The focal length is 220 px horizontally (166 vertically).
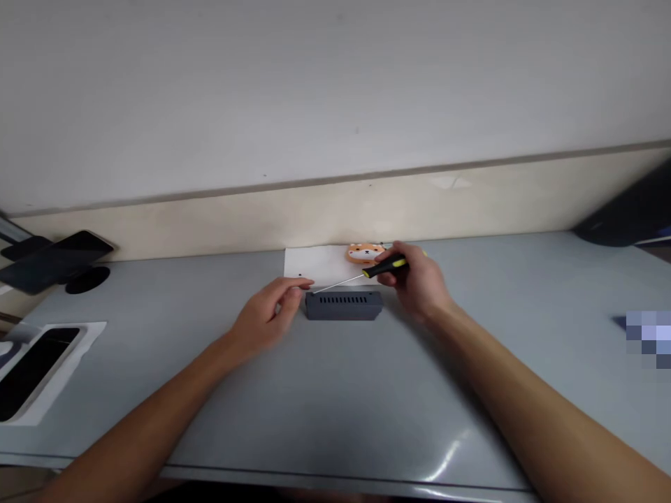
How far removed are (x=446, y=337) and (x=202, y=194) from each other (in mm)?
425

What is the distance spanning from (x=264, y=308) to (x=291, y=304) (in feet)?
0.11

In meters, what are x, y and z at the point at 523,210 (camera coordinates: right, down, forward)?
(0.337, -0.104, 0.515)

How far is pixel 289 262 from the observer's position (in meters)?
0.42

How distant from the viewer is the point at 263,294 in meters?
0.27

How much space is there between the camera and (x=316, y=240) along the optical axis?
0.45 metres

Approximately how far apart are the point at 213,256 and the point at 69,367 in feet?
1.03

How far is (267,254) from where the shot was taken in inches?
17.27

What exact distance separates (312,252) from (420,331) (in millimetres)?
235

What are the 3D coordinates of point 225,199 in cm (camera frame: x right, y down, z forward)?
(-18.7, -11.8, 33.9)

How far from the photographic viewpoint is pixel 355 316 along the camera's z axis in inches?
12.32

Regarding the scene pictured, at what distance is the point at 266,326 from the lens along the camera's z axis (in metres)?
0.25

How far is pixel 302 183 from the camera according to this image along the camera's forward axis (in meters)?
0.34

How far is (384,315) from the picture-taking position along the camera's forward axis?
350mm

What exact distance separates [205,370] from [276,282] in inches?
6.16

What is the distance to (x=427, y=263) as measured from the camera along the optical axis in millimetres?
280

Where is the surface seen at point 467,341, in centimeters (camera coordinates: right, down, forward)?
(12.7, 12.0, 26.9)

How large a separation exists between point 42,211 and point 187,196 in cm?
26.8
